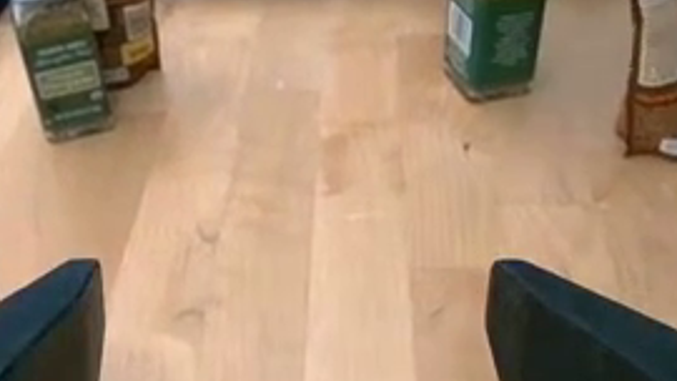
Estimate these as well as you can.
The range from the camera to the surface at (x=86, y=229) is 41.5 cm.
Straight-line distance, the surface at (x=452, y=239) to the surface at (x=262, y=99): 16.0 cm.
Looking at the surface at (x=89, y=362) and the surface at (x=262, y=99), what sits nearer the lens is the surface at (x=89, y=362).
